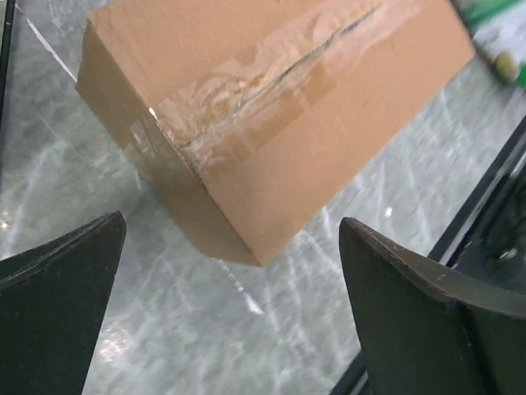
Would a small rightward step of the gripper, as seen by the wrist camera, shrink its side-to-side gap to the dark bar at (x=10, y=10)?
No.
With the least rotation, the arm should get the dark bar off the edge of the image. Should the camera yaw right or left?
Right.
